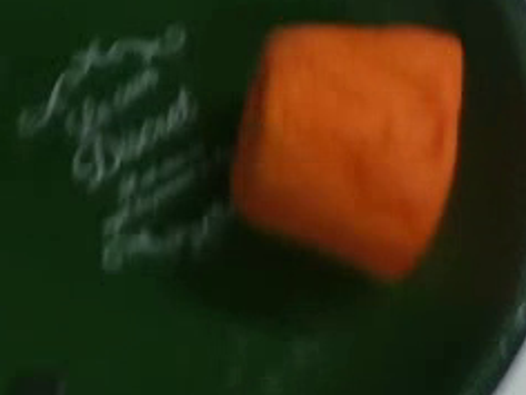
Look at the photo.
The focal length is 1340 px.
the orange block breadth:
2.2 inches
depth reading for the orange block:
13.3 inches
